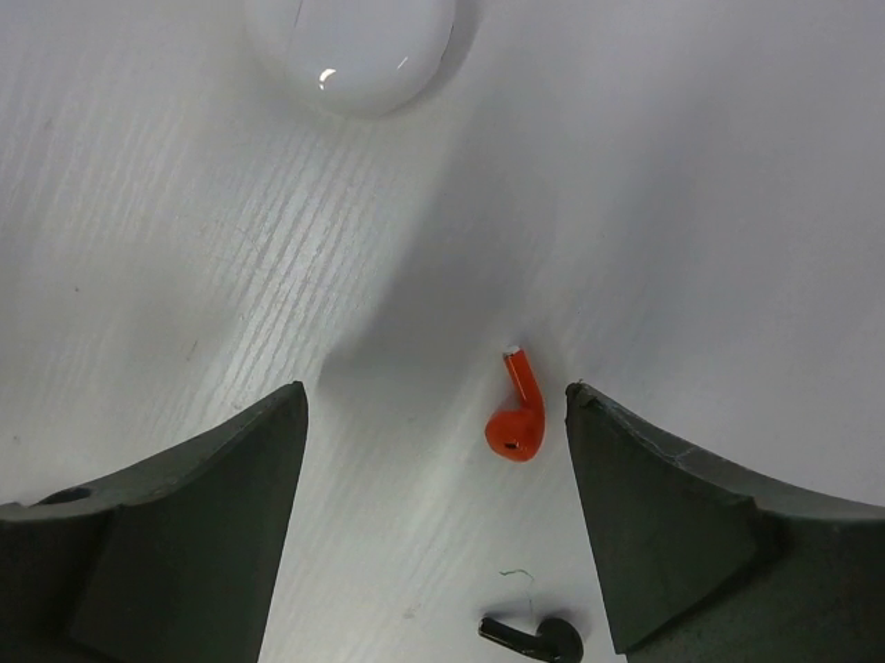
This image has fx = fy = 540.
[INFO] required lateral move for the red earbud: right
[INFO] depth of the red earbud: 15.1 cm
